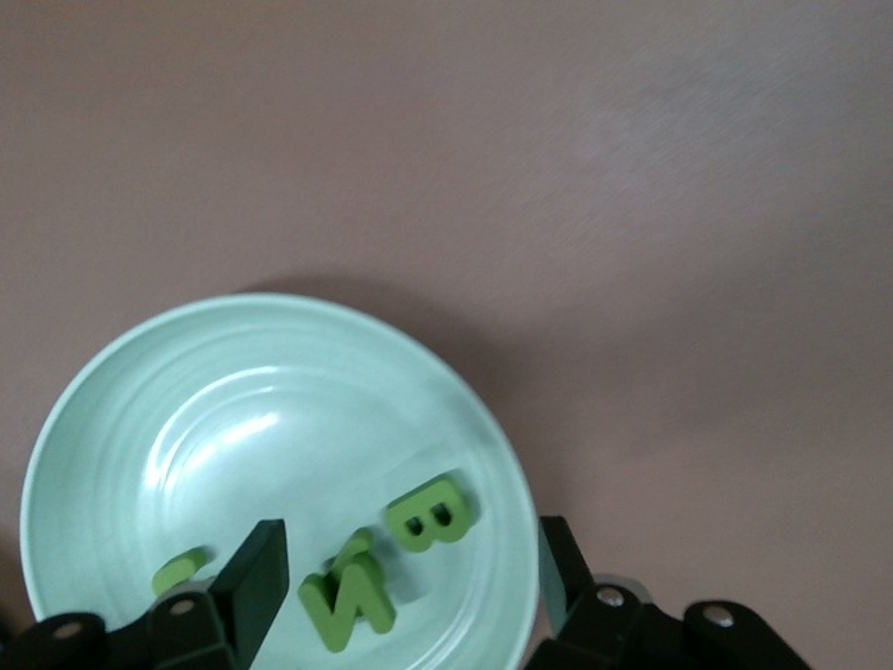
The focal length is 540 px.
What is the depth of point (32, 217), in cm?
21.9
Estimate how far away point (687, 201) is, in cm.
20.1
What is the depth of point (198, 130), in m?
0.21
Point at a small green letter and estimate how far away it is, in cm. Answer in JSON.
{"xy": [433, 512], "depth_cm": 21.1}
